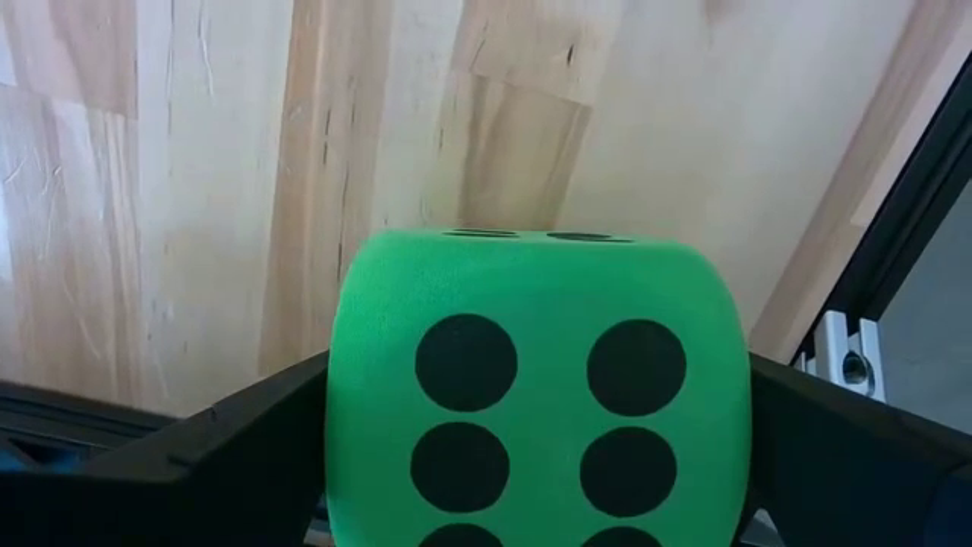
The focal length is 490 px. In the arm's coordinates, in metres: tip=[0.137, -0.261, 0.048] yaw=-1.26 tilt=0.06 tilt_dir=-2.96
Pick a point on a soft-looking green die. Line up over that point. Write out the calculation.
Soft-looking green die: pixel (538, 377)
Going straight down, the gripper lands at: (535, 364)
Error right in the image ≈ -0.002 m
Error up in the image ≈ 0.014 m, after correcting for the viewing angle (in raw pixels, the point is below the landing spot)
Image right, in the arm's axes = (cos(yaw), sin(yaw)) = (cos(-1.26), sin(-1.26)) = (0.306, -0.952)
Image up, in the arm's axes = (-sin(yaw), cos(yaw)) = (0.952, 0.306)
Move = error right × image right + error up × image up = -0.002 × (0.306, -0.952) + 0.014 × (0.952, 0.306) = (0.013, 0.006) m
New position = tip + move = (0.137, -0.261) + (0.013, 0.006) = (0.150, -0.255) m
Distance to move = √(0.013² + 0.006²) = 0.014 m
Lined up before moving (within 0.02 m)? 0.014 < 0.02, so yes
